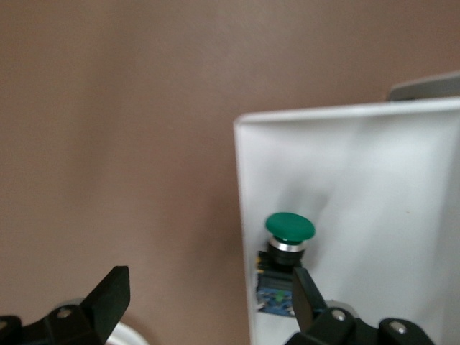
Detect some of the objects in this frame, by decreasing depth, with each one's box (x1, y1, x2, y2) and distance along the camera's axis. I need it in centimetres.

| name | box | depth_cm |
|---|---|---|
| blue circuit board | [257, 288, 294, 317] | 20.9 |
| white plastic bin | [235, 98, 460, 345] | 20.7 |
| green push button | [265, 212, 315, 244] | 20.2 |

